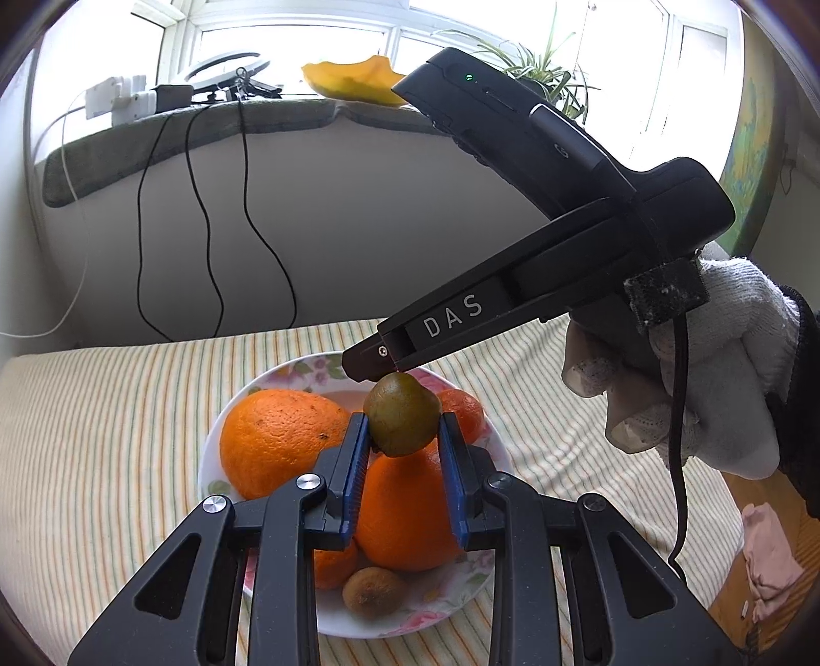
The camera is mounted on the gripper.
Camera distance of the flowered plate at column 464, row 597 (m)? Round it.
Approximately 0.11 metres.
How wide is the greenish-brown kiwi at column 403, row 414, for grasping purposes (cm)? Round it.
I'd put it at 3 centimetres.
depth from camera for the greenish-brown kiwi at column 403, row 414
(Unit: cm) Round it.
11 centimetres, roughly.
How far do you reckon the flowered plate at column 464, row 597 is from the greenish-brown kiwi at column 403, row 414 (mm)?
About 102 millimetres.
